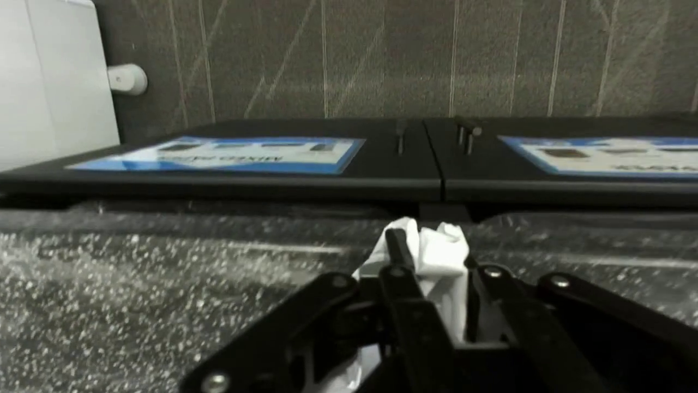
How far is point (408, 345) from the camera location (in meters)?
0.087

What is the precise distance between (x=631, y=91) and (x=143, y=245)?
3.474 ft

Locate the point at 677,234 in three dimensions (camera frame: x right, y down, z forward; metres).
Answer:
(0.145, 0.016, 0.177)

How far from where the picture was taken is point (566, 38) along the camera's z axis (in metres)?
0.894

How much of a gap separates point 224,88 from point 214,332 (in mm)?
943

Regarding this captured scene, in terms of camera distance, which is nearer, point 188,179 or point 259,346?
point 259,346

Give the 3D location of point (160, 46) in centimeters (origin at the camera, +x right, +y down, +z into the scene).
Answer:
(-49.1, -39.2, 103.0)

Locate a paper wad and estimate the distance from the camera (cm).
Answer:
[441,254], 14.7 cm

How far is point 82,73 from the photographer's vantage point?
0.947 meters

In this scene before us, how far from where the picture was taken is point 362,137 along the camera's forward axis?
1.979 feet

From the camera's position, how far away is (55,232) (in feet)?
0.660

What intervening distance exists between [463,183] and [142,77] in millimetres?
994

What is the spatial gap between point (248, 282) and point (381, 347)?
0.093 m

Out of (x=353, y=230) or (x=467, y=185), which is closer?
(x=353, y=230)

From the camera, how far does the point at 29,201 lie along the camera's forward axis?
1.350 ft

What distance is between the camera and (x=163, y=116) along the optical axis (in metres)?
1.084

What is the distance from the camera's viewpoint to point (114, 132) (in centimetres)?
105.6

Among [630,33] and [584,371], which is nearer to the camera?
[584,371]
